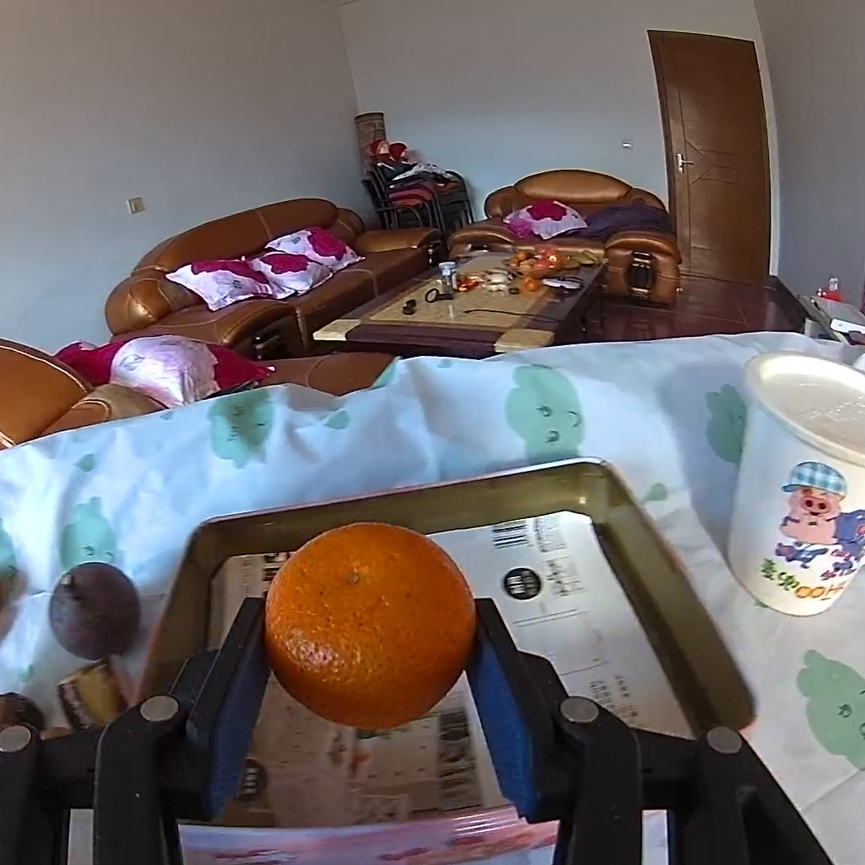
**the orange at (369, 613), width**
I'd put it at 4.3 cm.

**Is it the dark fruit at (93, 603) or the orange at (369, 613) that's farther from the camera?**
The farther one is the dark fruit.

